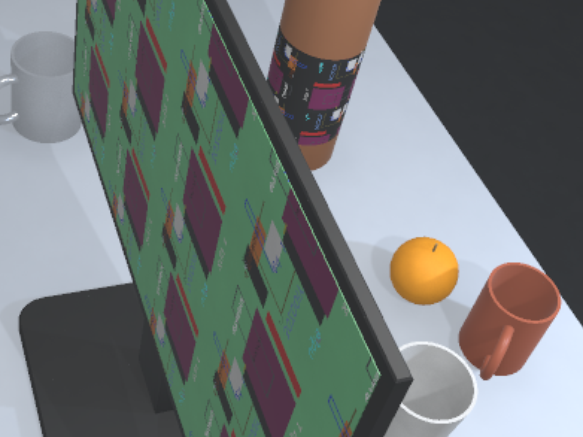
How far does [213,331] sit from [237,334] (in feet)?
0.151

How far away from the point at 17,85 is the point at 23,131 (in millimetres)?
57

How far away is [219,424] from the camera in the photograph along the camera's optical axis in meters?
0.616

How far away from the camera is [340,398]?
0.434 m

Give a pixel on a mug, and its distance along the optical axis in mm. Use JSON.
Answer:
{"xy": [504, 328], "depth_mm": 879}

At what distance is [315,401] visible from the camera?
1.515ft

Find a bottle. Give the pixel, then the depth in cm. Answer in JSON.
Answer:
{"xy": [328, 21], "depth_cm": 91.6}

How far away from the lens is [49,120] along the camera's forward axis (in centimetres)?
99.6

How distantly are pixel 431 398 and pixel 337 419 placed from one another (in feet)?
1.377

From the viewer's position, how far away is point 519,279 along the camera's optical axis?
3.056ft

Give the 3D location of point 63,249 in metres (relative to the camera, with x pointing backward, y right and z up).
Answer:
(-0.935, -0.213, -0.029)

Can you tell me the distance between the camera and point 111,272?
0.928 meters

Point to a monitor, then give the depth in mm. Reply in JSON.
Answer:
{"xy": [202, 266], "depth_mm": 604}

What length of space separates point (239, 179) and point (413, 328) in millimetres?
476

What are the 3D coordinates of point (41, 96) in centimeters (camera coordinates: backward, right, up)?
(-97.1, -24.3, 11.9)

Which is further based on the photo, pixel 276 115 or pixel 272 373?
pixel 272 373

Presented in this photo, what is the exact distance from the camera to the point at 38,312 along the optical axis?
87.2 centimetres

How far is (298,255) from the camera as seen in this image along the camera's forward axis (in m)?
0.455
